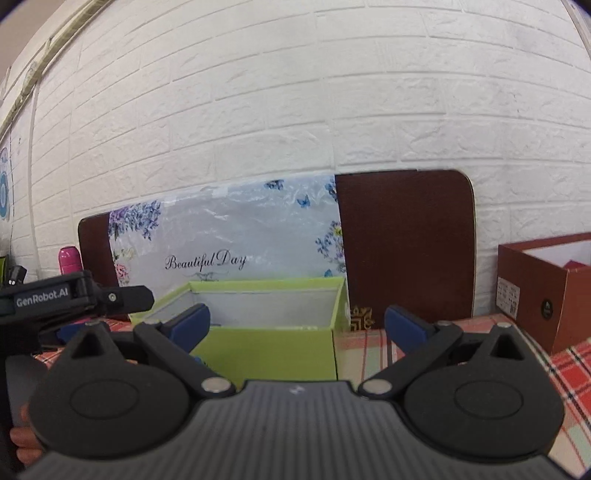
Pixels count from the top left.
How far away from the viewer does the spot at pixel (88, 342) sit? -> 6.6 centimetres
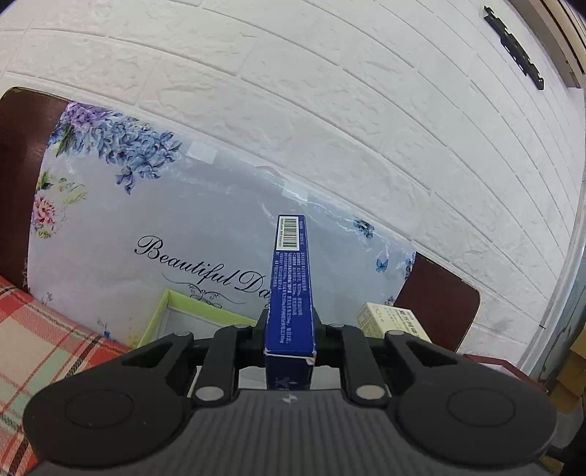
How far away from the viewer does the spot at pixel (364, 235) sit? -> 31.9 centimetres
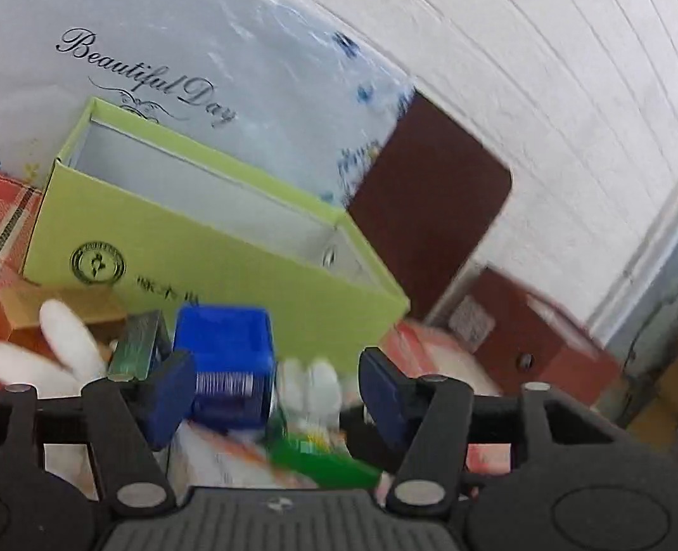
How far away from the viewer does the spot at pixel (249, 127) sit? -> 41.8 centimetres
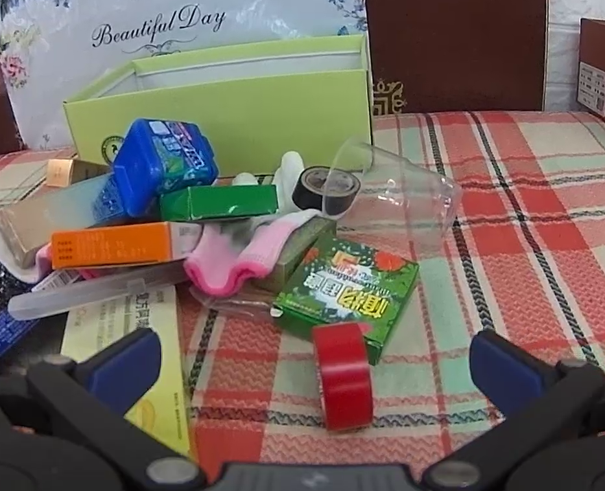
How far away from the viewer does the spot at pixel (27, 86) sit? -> 55.3 centimetres
